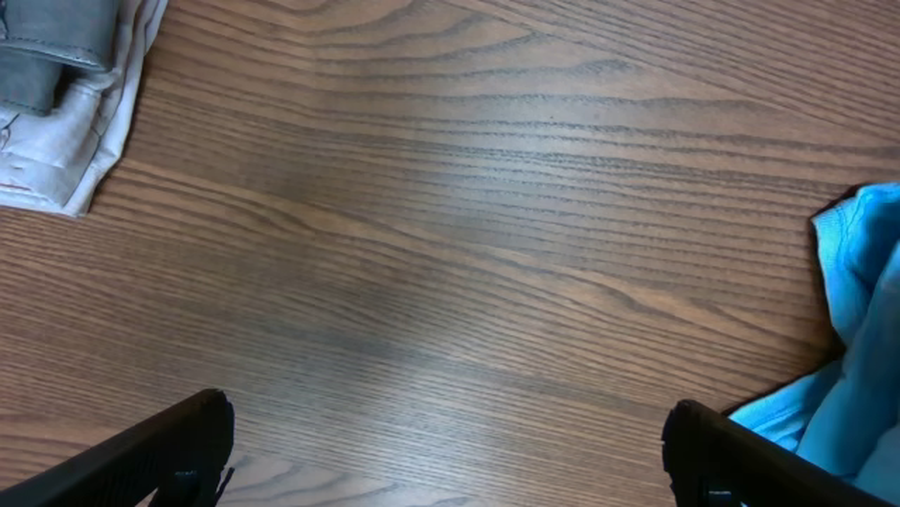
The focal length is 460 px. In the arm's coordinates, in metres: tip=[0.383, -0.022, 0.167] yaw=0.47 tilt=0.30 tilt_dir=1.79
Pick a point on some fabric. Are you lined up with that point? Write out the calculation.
Fabric: at (830, 417)
Going straight down, the gripper lands at: (427, 262)
Error right in the picture ≈ 0.248 m
Error up in the picture ≈ -0.093 m
Picture right, in the arm's axes = (cos(yaw), sin(yaw)) = (cos(0.47), sin(0.47)) = (0.892, 0.453)
Picture up, in the arm's axes = (-sin(yaw), cos(yaw)) = (-0.453, 0.892)
Move = error right × picture right + error up × picture up = 0.248 × (0.892, 0.453) + (-0.093) × (-0.453, 0.892) = (0.263, 0.029) m
New position = tip + move = (0.383, -0.022) + (0.263, 0.029) = (0.646, 0.007) m
Length of the move = √(0.263² + 0.029²) = 0.265 m
Lined up (within 0.02 m)? 0.265 ≥ 0.02, so no
